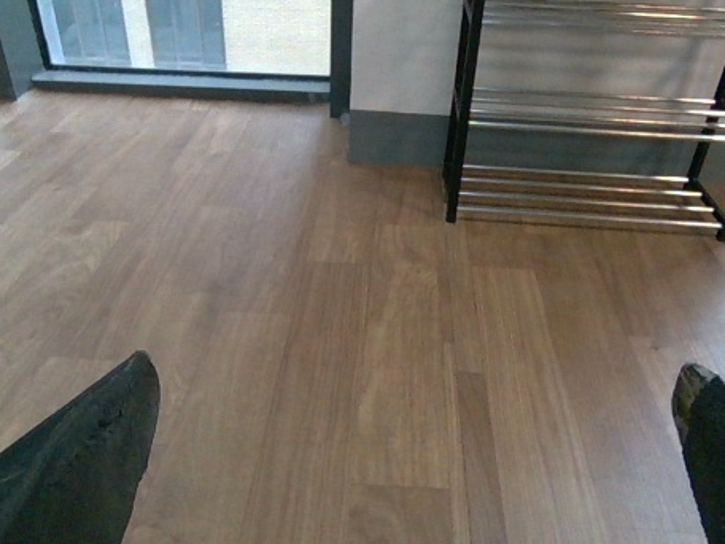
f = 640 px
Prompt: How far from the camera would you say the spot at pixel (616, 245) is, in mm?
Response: around 1084 mm

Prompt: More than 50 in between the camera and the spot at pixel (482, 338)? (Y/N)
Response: N

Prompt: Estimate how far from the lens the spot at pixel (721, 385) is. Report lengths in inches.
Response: around 3.6 in

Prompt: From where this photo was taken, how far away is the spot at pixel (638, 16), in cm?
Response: around 107.2 cm

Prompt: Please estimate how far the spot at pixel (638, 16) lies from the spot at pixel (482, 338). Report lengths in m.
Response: around 0.642 m

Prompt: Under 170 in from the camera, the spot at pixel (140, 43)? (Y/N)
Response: Y

